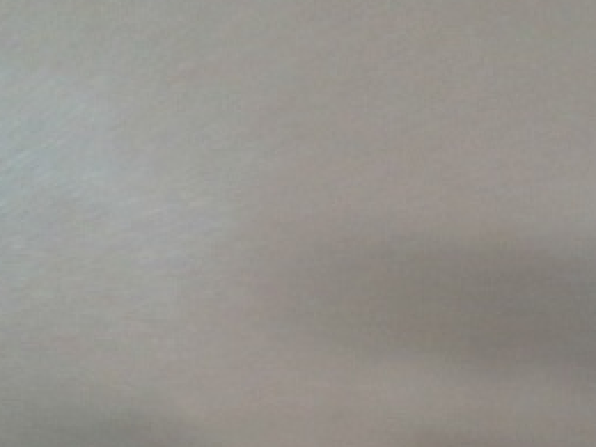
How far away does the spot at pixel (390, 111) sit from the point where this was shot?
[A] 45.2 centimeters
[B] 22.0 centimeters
B
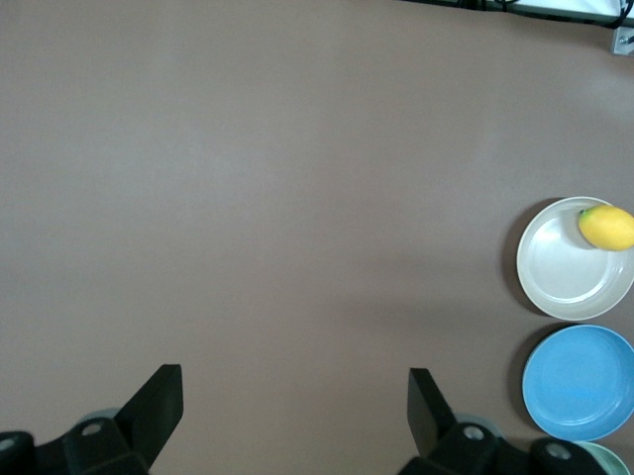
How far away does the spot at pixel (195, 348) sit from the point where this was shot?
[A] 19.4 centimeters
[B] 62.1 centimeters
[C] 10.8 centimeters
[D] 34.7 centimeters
B
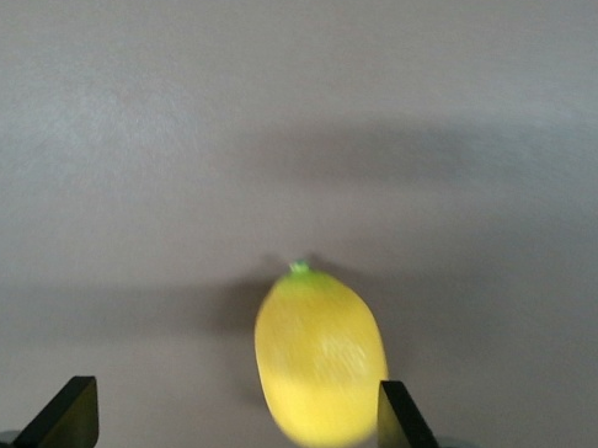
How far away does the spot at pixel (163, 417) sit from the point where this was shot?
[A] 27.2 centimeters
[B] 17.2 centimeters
A
